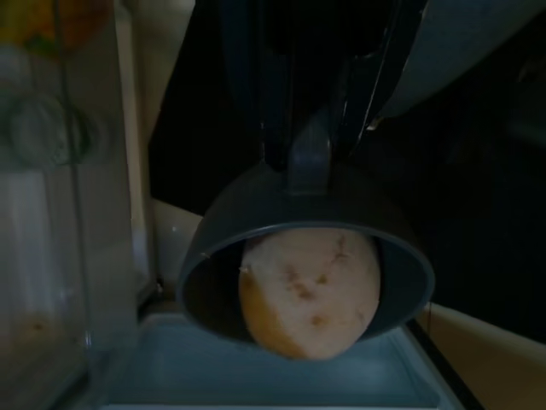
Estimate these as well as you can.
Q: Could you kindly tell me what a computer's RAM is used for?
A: Temporarily holding data in use.
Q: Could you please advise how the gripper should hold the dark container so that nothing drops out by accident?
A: Grip it firmly and move slowly.
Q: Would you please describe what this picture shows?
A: A gripper is holding a dark grey cup or bowl on its side, with a pale, rounded, potato-like item in its opening, above a light blue tray or bin.
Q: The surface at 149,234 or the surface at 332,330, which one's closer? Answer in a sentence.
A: Measured from the camera, the closer of the surface at 332,330 and the surface at 149,234 is the surface at 332,330.
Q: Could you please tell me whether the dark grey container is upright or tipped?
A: It is tipped.
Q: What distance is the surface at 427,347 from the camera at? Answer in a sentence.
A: Measured from the camera, the surface at 427,347 is 526 mm away.
